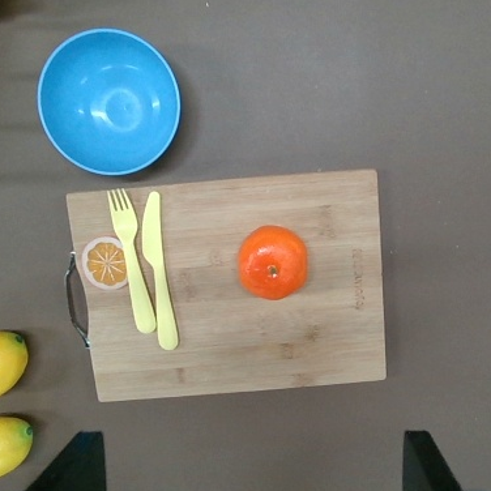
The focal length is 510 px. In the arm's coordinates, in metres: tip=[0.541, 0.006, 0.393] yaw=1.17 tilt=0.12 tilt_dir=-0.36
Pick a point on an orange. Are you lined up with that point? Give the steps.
Orange: pixel (273, 261)
Spot straight below the gripper: (274, 244)
Error right in the picture ≈ -0.002 m
Error up in the picture ≈ -0.017 m
Picture right, in the arm's axes = (cos(yaw), sin(yaw)) = (cos(1.17), sin(1.17)) = (0.390, 0.921)
Picture up, in the arm's axes = (-sin(yaw), cos(yaw)) = (-0.921, 0.390)
Move = error right × picture right + error up × picture up = -0.002 × (0.390, 0.921) + (-0.017) × (-0.921, 0.390) = (0.015, -0.008) m
Goal = tip + move = (0.541, 0.006) + (0.015, -0.008) = (0.556, -0.002) m
Distance to move = √(0.015² + (-0.008)²) = 0.017 m
Lined up (within 0.02 m)? 0.017 < 0.02, so yes
